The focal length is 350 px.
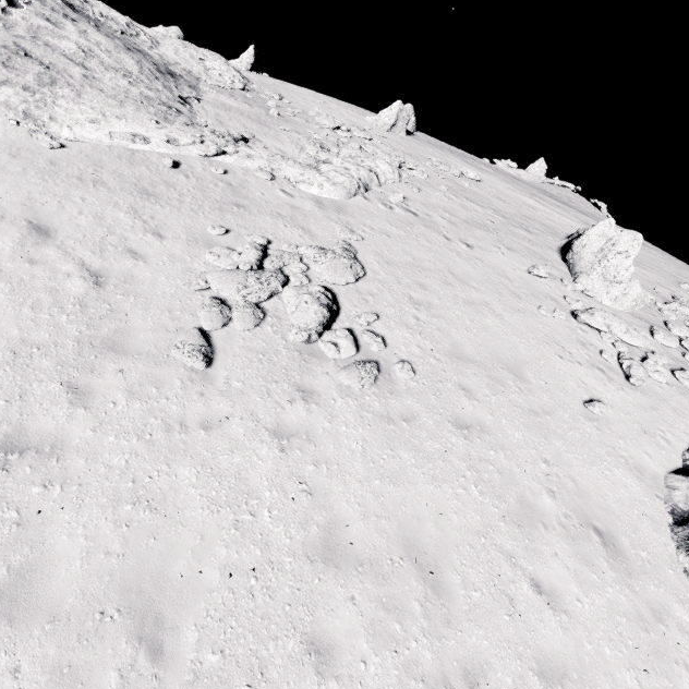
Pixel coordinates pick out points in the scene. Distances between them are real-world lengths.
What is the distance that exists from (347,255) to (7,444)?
9.14 m

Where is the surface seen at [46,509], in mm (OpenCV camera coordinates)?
(-4365, 2416, 5091)

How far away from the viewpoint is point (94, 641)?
440cm

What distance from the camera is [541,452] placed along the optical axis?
8.32 meters

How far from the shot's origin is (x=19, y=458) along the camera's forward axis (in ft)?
17.8

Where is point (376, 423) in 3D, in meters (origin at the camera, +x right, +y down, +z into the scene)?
(0.71, 1.73, 7.63)

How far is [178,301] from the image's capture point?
27.5 feet

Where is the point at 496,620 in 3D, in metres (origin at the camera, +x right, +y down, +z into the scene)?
(2.53, 4.59, 5.79)

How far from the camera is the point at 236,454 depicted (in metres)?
6.37

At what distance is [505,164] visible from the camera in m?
55.5

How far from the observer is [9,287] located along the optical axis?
735 centimetres

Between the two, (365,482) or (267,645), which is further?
(365,482)

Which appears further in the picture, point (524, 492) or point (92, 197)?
point (92, 197)

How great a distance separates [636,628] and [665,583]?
1.39m

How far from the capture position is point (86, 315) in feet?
24.3

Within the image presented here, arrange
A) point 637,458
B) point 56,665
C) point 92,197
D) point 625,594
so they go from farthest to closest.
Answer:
point 92,197
point 637,458
point 625,594
point 56,665

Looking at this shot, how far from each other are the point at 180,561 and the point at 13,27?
19939 mm

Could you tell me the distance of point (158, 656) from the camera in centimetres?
447

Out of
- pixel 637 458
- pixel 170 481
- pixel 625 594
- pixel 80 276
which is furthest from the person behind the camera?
pixel 637 458

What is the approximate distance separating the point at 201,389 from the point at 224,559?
3.11 metres

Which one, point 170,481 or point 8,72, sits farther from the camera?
point 8,72

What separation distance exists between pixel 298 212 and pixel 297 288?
5.03m

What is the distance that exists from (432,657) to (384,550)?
1.54 metres
